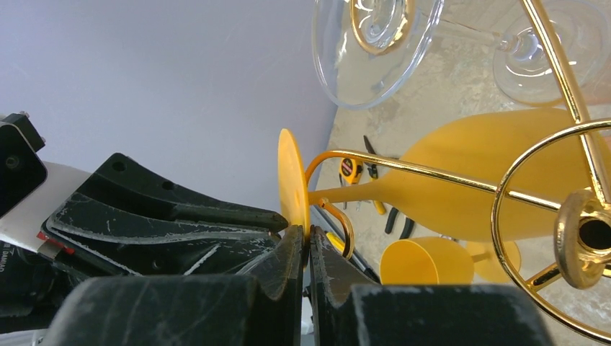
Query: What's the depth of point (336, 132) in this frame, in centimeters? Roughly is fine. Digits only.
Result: 73
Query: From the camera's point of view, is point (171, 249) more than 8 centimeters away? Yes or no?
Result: Yes
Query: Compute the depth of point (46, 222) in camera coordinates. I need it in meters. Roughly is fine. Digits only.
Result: 0.16
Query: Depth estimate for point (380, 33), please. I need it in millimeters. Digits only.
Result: 119
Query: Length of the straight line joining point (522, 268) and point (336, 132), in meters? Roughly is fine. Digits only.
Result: 0.46
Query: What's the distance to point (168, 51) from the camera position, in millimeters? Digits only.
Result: 534
